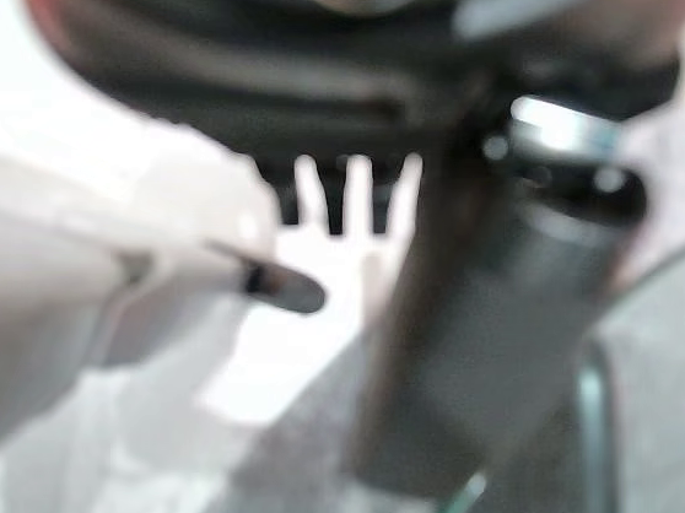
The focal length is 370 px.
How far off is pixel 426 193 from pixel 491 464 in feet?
0.20

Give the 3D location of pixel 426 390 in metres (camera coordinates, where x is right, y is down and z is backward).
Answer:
(0.017, 0.027, -0.072)

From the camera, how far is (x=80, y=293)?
5.25 inches

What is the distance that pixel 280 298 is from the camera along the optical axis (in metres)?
0.45

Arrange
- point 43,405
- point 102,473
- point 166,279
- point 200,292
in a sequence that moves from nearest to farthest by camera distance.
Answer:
1. point 43,405
2. point 166,279
3. point 200,292
4. point 102,473

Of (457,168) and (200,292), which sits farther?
(200,292)

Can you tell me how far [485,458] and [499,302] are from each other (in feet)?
0.15

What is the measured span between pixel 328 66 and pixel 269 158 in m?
0.04

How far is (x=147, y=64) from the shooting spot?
46mm

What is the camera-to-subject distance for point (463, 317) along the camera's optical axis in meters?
0.06

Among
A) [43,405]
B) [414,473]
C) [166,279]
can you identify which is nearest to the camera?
[414,473]

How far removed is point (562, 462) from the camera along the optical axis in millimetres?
163

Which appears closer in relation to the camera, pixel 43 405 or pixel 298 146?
pixel 298 146

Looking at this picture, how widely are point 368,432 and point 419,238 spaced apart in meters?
0.05

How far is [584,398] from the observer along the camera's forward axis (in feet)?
0.54

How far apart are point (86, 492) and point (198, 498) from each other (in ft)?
0.38

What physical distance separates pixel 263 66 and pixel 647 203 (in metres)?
0.06

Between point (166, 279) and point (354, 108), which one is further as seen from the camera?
point (166, 279)

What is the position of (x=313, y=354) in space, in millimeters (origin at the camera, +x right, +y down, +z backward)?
(-37, 124, -471)

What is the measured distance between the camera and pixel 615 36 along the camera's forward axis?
0.04 m

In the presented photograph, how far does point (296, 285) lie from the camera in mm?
451

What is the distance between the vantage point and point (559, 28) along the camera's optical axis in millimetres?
39

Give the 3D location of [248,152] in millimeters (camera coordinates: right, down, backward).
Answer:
(-18, -20, -73)
